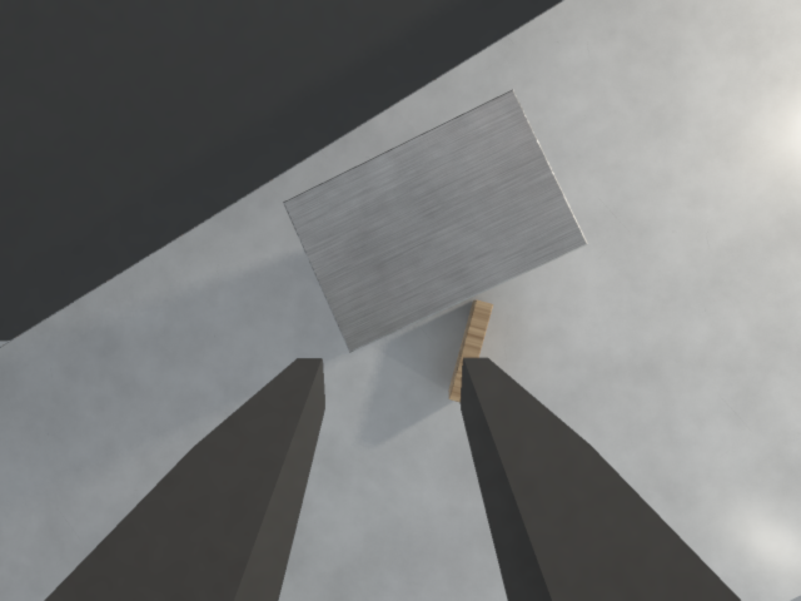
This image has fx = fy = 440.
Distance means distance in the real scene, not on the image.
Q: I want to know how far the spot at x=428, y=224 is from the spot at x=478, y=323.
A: 18 cm
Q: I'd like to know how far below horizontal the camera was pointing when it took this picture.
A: 84 deg
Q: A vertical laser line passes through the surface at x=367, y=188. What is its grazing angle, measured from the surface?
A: 90 deg
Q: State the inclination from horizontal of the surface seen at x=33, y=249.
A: 90 deg
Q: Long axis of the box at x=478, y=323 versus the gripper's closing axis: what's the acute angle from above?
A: 75 deg
